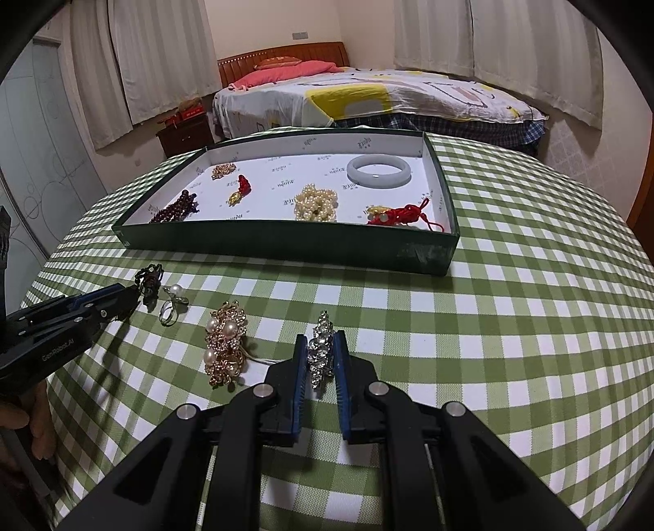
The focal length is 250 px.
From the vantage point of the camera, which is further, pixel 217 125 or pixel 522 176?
pixel 217 125

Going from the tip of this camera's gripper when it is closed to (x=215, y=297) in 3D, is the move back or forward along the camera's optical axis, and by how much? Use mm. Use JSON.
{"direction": "forward", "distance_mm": 31}

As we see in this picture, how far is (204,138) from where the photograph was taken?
1.72 m

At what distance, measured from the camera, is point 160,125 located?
1.49m

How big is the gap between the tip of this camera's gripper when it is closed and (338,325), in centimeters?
1.6

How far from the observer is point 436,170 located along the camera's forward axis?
0.18 metres

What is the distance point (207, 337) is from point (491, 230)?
223mm

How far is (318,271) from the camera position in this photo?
163 millimetres

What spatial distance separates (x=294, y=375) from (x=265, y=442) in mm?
28

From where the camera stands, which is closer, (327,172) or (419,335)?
(419,335)

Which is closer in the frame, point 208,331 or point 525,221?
point 208,331

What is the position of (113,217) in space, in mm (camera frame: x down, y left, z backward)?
(-108, 352, -314)

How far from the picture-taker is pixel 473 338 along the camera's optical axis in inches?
4.55

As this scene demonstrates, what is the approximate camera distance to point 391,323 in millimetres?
131

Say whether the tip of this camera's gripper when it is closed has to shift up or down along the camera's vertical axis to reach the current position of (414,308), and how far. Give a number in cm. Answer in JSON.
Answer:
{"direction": "up", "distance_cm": 2.0}

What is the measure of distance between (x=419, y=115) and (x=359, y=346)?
0.69 meters

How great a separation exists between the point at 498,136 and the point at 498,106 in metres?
0.15

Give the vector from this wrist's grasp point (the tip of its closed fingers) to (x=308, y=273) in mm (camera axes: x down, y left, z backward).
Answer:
(-41, 7, -34)

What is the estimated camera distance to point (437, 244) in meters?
0.13

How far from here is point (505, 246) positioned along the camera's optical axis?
156 millimetres

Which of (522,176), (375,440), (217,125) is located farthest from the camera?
(217,125)

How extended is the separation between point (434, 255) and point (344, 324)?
0.07 metres

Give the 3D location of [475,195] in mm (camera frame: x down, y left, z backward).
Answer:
(-86, -159, -205)

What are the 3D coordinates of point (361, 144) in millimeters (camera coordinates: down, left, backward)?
(-169, -54, -276)

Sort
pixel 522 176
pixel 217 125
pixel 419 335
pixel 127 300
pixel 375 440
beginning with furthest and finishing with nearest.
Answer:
pixel 217 125, pixel 522 176, pixel 127 300, pixel 419 335, pixel 375 440

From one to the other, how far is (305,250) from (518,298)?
147mm

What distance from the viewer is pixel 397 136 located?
256 mm
